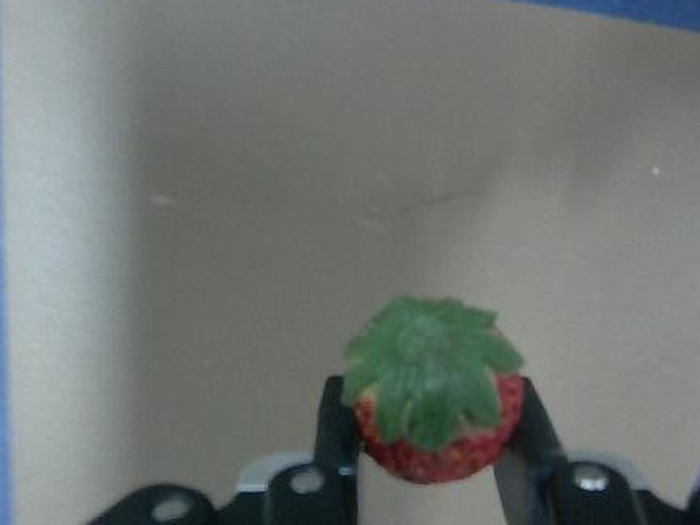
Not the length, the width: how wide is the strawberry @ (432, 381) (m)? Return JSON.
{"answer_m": 0.032}
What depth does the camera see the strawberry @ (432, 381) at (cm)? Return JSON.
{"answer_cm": 13.2}
